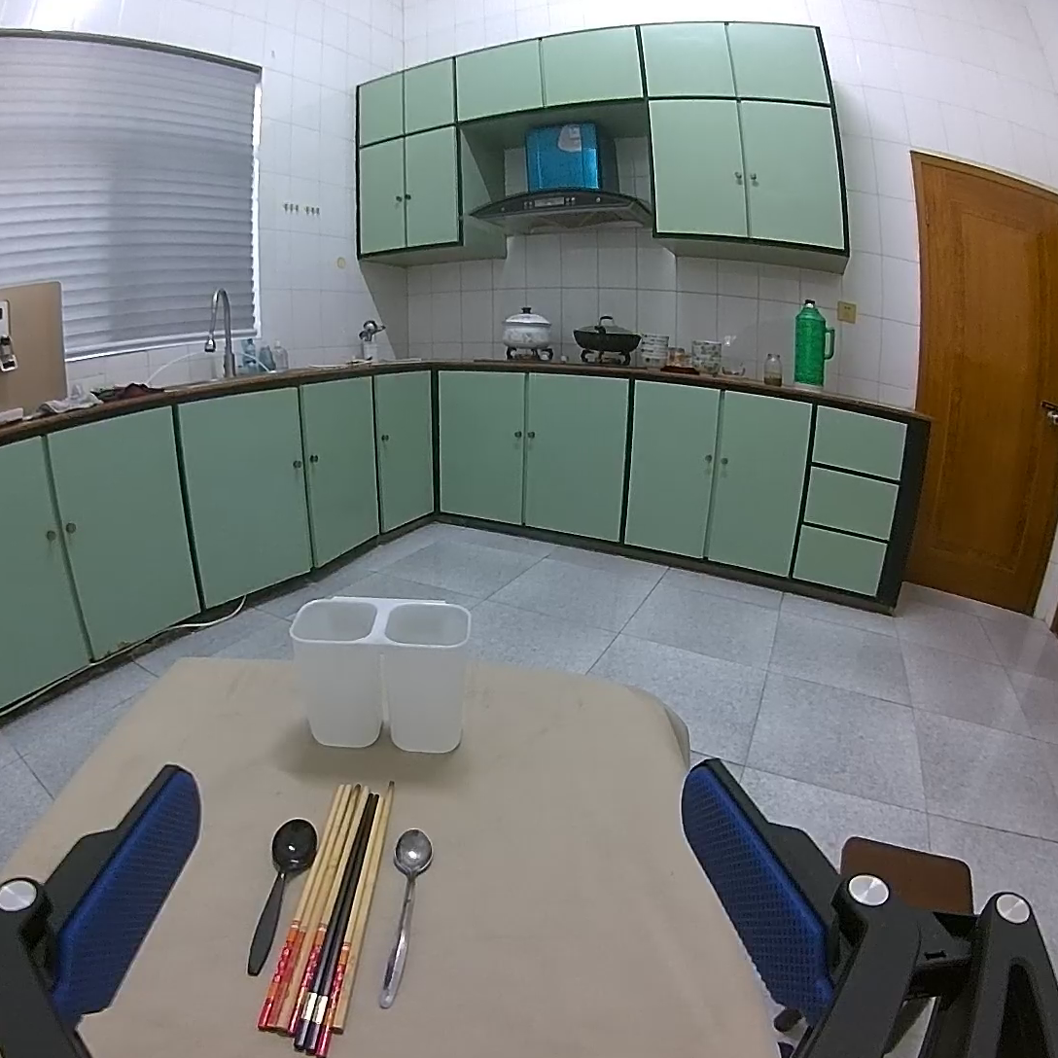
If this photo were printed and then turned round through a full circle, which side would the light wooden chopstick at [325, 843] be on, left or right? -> left
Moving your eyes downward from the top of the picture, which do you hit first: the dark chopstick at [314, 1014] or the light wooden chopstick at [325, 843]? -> the light wooden chopstick
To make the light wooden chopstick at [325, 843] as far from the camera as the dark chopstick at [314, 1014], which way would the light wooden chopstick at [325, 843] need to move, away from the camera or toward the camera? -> toward the camera
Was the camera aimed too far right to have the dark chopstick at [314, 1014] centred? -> yes
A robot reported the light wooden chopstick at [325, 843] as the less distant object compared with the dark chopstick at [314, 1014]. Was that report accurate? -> no
